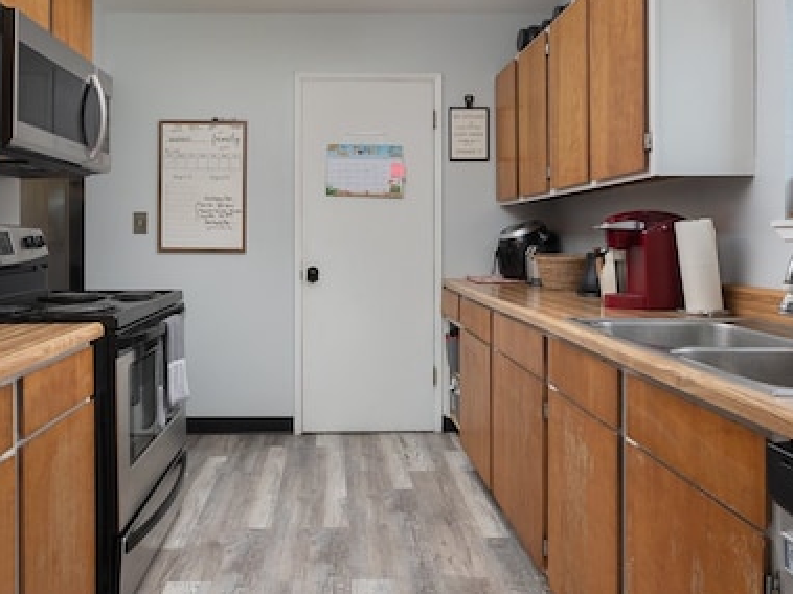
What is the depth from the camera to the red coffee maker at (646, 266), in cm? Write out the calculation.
Edge pixels: (641, 209), (641, 310)
True span parallel to the image plane: about 33.1 cm
Span in the image = 310 - 209 = 101 px
Focal length: about 620 px
Distance from the camera = focal length * true span / span in the image = 620 * 33.1 / 101 = 203.2 cm
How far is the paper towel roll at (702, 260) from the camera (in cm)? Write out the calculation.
Edge pixels: (694, 218), (704, 315)
True span parallel to the image plane: about 29.6 cm
Span in the image = sqrt((704 - 694)^2 + (315 - 218)^2) = 98 px
Distance from the camera = focal length * true span / span in the image = 620 * 29.6 / 98 = 187.3 cm
